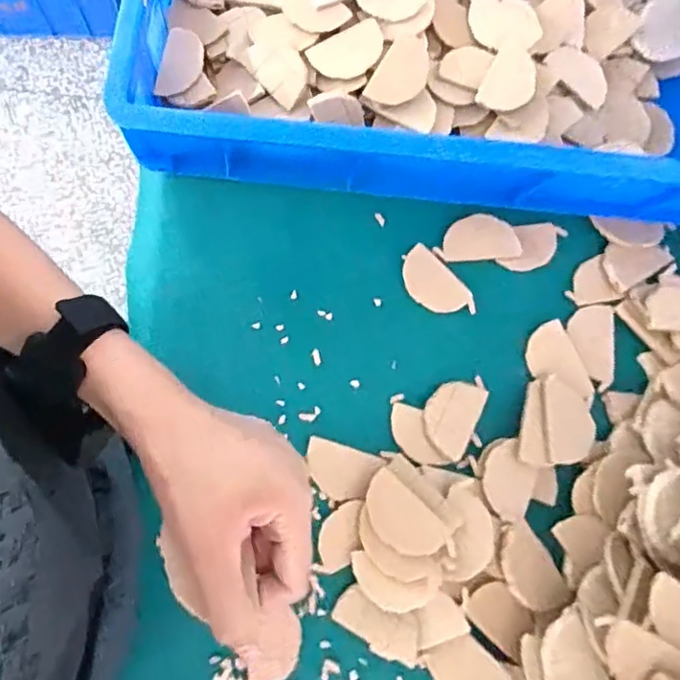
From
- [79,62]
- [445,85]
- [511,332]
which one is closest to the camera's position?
[445,85]

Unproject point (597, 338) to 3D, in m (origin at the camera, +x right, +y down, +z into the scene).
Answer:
(0.229, -0.011, 0.592)

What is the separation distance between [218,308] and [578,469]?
1.125 ft

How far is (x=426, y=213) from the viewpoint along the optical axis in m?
0.57

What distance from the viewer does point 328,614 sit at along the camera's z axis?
1.738 feet

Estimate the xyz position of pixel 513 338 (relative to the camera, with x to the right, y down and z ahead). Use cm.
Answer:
(15.3, -1.0, 57.5)

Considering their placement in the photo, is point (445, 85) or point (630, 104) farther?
point (630, 104)

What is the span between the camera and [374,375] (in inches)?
21.93

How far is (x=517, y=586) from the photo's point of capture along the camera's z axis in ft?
1.77

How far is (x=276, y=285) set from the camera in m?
0.55

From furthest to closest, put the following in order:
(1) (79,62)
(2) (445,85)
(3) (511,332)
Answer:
(1) (79,62), (3) (511,332), (2) (445,85)

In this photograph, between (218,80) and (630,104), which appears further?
(630,104)

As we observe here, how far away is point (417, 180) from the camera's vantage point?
537 mm

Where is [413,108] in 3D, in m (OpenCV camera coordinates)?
(0.064, -0.211, 0.509)

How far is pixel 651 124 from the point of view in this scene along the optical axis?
23.75 inches

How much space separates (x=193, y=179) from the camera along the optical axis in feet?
1.74

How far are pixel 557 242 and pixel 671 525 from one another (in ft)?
0.80

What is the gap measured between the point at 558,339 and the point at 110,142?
3.683 ft

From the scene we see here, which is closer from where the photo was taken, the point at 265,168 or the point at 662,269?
the point at 265,168

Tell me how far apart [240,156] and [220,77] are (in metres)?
0.09

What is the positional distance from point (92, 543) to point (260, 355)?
0.23 meters

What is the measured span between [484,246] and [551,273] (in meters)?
0.07

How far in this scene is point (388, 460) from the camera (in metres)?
0.54
